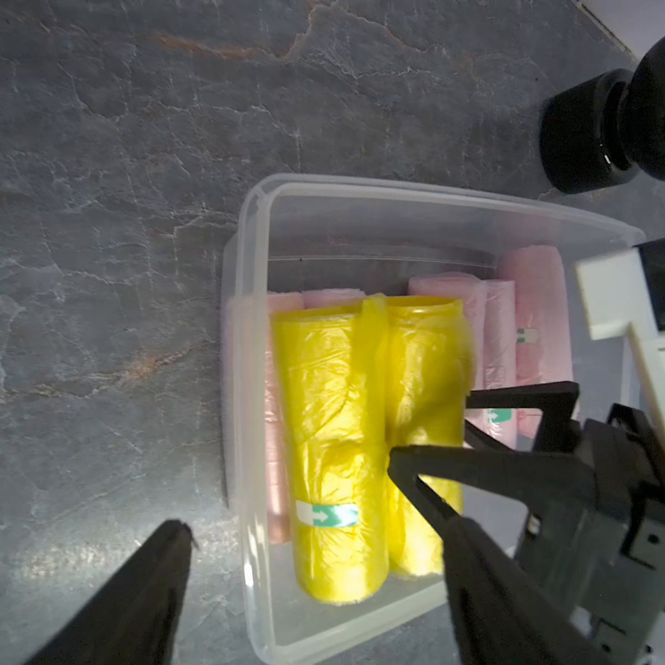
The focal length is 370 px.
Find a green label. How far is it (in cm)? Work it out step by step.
Location: (318, 516)
Endpoints: (296, 513), (357, 516)
Apparent size = sqrt((357 - 296)^2 + (516 - 513)^2) = 61 px
Physical size: about 2.7 cm
Distance = focal length * physical size / apparent size = 370 * 2.7 / 61 = 16.4 cm
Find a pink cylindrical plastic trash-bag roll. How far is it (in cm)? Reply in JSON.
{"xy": [533, 266], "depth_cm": 29.3}
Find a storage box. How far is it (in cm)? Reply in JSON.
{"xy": [322, 243], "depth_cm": 25.4}
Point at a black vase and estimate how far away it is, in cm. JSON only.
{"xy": [658, 121], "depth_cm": 27.7}
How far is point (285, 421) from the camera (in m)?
0.17
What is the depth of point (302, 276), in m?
0.25
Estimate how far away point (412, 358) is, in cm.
17.3
